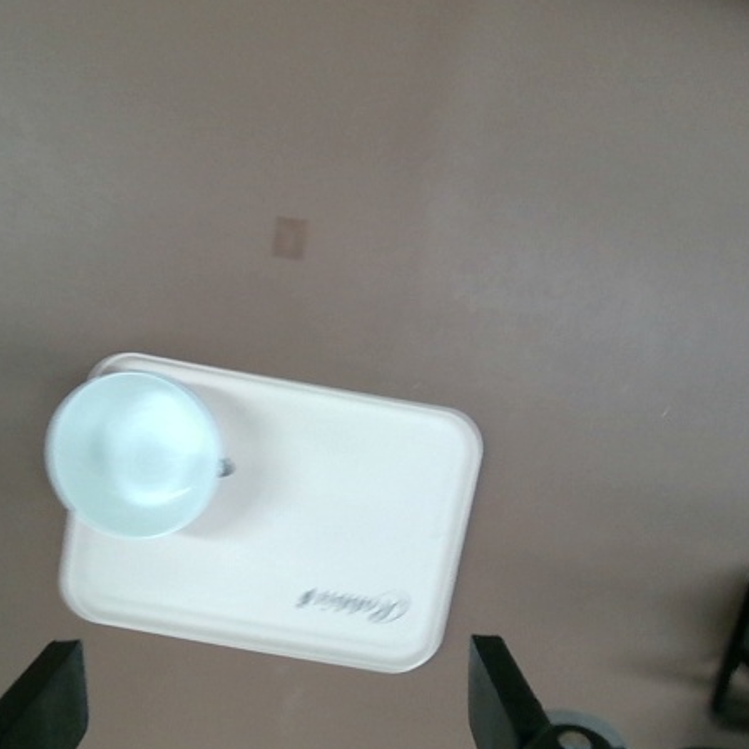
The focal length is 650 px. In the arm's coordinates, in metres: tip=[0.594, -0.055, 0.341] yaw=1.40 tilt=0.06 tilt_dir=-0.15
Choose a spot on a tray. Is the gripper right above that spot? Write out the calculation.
Tray: at (333, 532)
Where the gripper would land: (307, 418)
Error right in the image ≈ 0.019 m
Error up in the image ≈ -0.092 m
Image right, in the arm's axes = (cos(yaw), sin(yaw)) = (cos(1.40), sin(1.40)) = (0.170, 0.985)
Image up, in the arm's axes = (-sin(yaw), cos(yaw)) = (-0.985, 0.170)
Move = error right × image right + error up × image up = 0.019 × (0.170, 0.985) + (-0.092) × (-0.985, 0.170) = (0.094, 0.003) m
New position = tip + move = (0.594, -0.055) + (0.094, 0.003) = (0.688, -0.052) m
Length of the move = √(0.094² + 0.003²) = 0.094 m
Lined up (within 0.02 m)? 0.094 ≥ 0.02, so no
